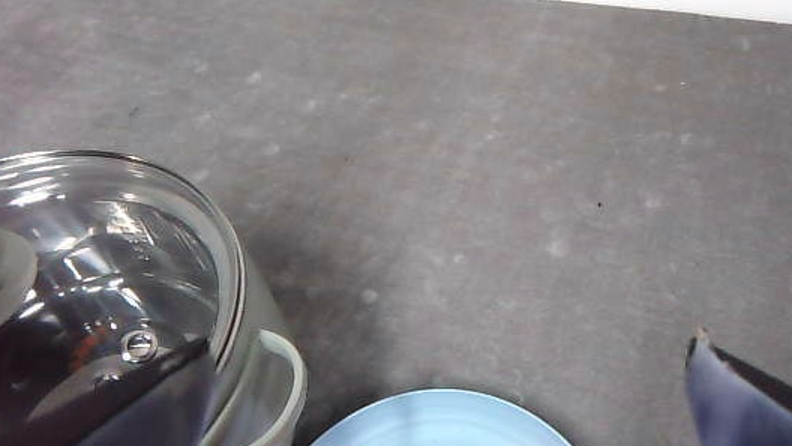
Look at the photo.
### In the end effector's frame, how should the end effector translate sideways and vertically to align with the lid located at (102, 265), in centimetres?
21.8 centimetres to the left / 10.5 centimetres down.

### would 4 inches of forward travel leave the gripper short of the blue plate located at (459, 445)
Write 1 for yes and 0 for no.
1

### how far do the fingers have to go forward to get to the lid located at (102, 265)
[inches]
10.7 inches.

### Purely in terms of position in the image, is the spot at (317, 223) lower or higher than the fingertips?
Higher.

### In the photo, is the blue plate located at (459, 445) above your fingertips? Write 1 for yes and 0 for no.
0.

